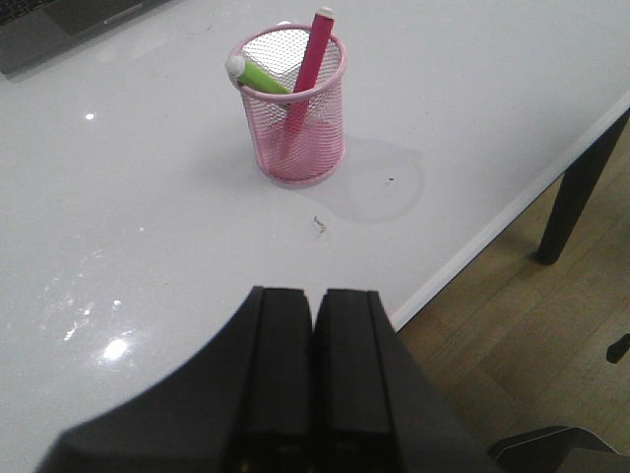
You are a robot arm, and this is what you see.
[request] Relative to the camera, is the spot at pixel <287, 97> nearer than the spot at pixel <522, 388>? Yes or no?
[reply] Yes.
[request] Find the distance between the spot at pixel <380, 348> and the spot at pixel <324, 145>. Use millimetres.
[reply] About 307 millimetres.
[request] Determine whether the spot at pixel <380, 348> is positioned farther from the camera than the spot at pixel <505, 351>. Yes or no?
[reply] No.
[request] What depth would a depth sensor at the camera report for the spot at pixel <324, 145> (millimetres)?
[reply] About 387 millimetres.
[request] Estimate the camera's range to the spot at pixel <580, 271>. Use millimetres.
[reply] About 1199 millimetres.
[request] What distance separates the spot at pixel <42, 393> from the camera (millimetres)?
[reply] About 326 millimetres.
[request] Checking: how far is the spot at pixel <42, 393> from the spot at pixel <505, 351> (millimetres)?
[reply] About 1005 millimetres.
